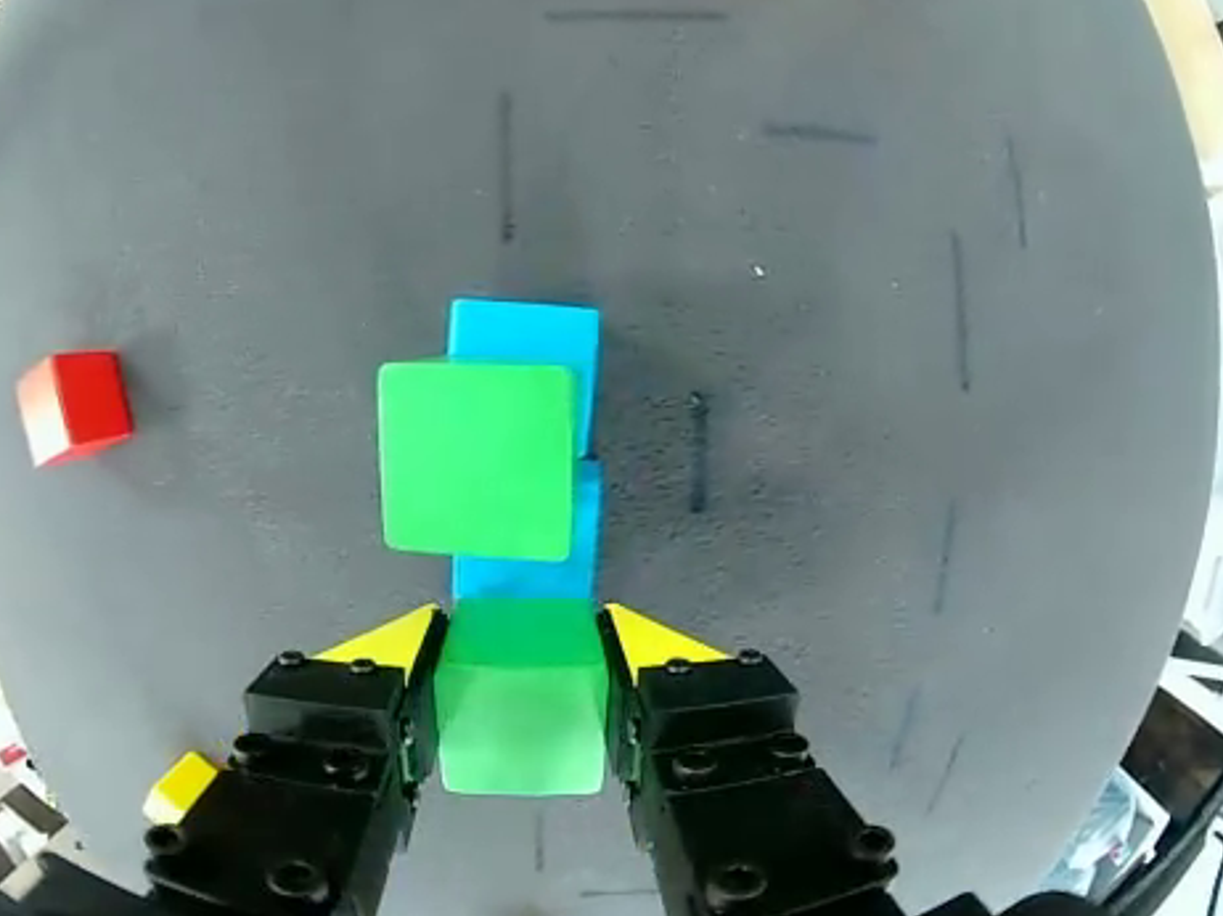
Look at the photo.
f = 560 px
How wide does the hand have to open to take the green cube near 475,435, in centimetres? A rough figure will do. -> ~3 centimetres
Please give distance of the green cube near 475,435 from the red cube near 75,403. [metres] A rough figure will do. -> ~0.14 metres
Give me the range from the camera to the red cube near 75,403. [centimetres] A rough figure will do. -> ~13 centimetres
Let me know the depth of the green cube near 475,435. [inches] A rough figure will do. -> ~3 inches
